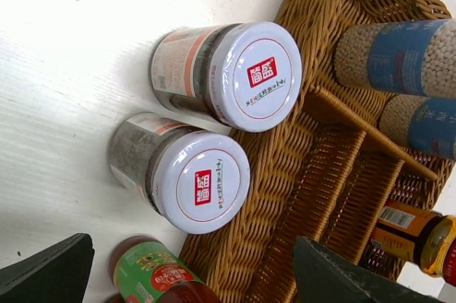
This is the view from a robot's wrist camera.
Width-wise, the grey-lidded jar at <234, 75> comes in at 2.1 inches.
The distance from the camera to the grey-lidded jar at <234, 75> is 7.7 inches.
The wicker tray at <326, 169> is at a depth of 13.8 inches.
